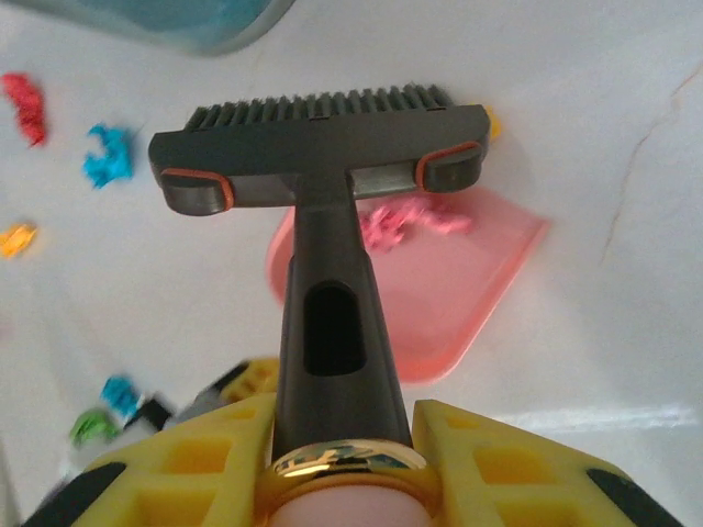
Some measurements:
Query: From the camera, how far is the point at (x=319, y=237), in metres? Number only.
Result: 0.111
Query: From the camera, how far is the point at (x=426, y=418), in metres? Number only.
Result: 0.083
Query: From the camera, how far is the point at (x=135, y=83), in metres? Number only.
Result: 0.382
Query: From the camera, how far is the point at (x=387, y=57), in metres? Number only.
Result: 0.269
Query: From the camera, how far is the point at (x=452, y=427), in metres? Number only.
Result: 0.077
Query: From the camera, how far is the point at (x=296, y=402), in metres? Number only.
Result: 0.075
